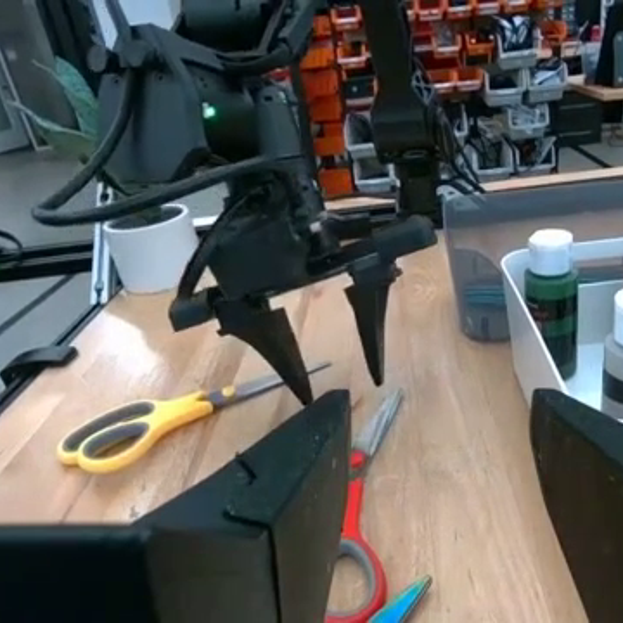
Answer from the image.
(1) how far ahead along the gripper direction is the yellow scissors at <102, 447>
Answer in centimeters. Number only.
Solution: 21.9
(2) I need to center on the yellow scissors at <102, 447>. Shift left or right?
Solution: left
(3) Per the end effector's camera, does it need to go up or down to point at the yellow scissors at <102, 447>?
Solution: down
